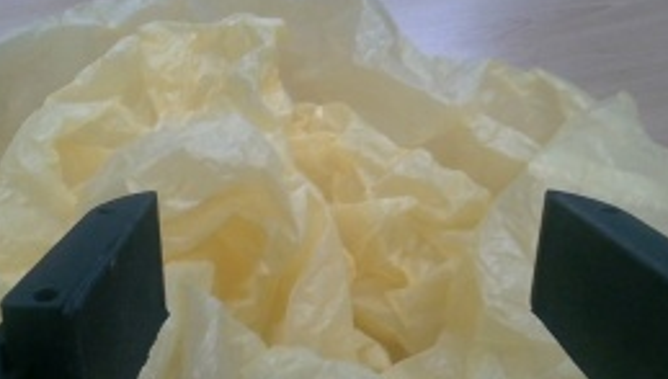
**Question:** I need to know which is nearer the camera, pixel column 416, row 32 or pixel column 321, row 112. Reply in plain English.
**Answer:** From the camera's viewpoint, the closer of pixel column 416, row 32 and pixel column 321, row 112 is pixel column 321, row 112.

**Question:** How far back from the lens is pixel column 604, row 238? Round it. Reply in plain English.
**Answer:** The range from the camera to pixel column 604, row 238 is 3 inches.

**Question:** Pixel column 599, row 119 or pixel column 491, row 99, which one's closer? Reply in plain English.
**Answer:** Between pixel column 491, row 99 and pixel column 599, row 119, the one that comes first in depth is pixel column 599, row 119.

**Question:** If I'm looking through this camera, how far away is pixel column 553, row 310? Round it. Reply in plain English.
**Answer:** In this image, the depth of pixel column 553, row 310 is roughly 4 inches.

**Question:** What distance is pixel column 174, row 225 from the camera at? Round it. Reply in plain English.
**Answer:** Pixel column 174, row 225 lies at roughly 6 inches from the camera.

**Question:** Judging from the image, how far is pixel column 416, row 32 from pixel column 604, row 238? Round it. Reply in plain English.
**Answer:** Pixel column 416, row 32 and pixel column 604, row 238 sit about 13 inches from each other.

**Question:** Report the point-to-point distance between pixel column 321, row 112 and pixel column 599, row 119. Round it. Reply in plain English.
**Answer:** The actual distance between pixel column 321, row 112 and pixel column 599, row 119 is close to 4 inches.

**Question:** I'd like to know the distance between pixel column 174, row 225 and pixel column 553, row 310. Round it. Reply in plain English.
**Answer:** The distance separating pixel column 174, row 225 and pixel column 553, row 310 is roughly 4 inches.

